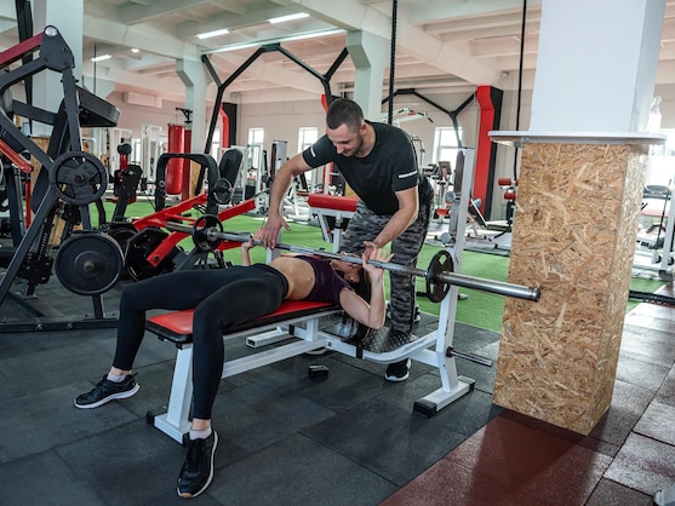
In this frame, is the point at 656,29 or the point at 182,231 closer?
the point at 656,29

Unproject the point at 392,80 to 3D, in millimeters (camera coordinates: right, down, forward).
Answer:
(245, -775, 2387)

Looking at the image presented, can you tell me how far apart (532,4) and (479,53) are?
136 inches

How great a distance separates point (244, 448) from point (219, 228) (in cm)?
167

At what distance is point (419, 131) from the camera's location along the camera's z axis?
13648 mm

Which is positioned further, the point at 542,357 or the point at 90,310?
the point at 90,310

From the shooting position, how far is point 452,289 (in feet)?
7.32

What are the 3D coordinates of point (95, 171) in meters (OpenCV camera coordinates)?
(-1.22, -0.41, 2.69)

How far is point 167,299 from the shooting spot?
6.31ft

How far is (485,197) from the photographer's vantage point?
11904 millimetres

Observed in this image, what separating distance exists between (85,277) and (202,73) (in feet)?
27.7

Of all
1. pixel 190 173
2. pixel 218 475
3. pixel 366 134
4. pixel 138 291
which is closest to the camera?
pixel 218 475

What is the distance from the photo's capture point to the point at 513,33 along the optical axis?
8.21 metres

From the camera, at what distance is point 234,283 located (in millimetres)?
1842

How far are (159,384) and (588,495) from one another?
167 centimetres

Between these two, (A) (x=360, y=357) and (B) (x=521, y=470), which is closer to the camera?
(B) (x=521, y=470)

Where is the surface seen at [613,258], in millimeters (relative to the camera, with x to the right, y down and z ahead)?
(989, 19, 1897)

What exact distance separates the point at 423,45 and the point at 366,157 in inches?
268

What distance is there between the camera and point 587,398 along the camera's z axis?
1998 millimetres

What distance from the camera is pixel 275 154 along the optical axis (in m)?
6.50

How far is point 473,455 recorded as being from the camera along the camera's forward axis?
1.84m

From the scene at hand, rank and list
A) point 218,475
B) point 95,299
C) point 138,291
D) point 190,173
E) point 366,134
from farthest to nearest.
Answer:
point 190,173, point 95,299, point 366,134, point 138,291, point 218,475

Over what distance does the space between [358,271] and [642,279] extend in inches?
178
